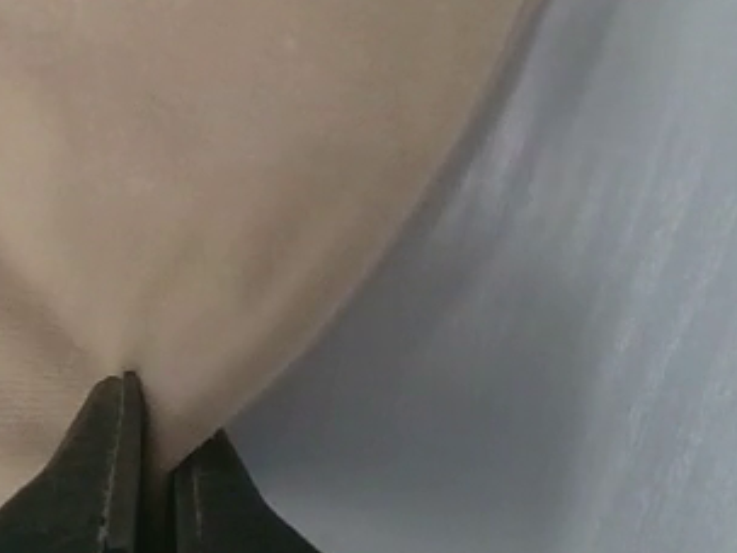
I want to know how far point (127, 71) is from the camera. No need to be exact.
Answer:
Approximately 14 centimeters.
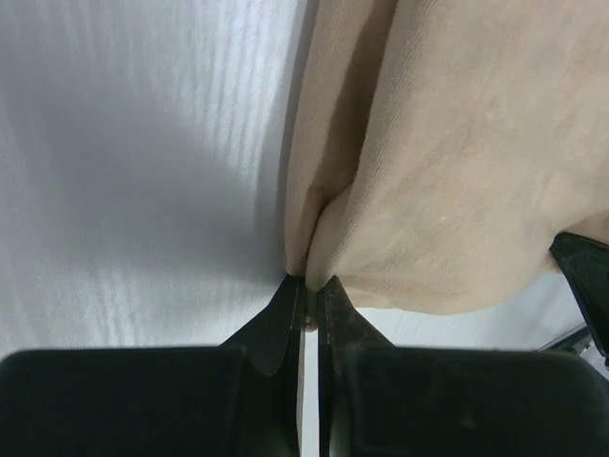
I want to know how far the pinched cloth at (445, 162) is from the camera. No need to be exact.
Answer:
Approximately 14 centimeters.
